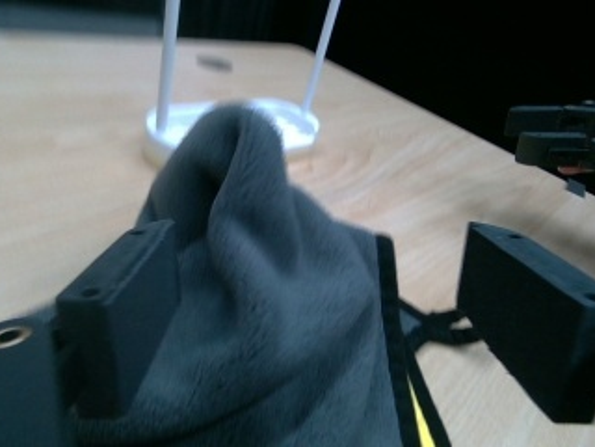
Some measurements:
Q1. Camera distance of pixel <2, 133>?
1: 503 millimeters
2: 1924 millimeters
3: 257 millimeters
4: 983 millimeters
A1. 3

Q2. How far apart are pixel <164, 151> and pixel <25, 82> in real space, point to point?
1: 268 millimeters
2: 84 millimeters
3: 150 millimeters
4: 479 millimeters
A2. 3

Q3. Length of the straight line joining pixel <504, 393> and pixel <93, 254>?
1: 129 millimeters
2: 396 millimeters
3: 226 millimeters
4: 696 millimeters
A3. 3

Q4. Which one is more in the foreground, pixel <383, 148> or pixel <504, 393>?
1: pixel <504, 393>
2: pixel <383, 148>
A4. 1

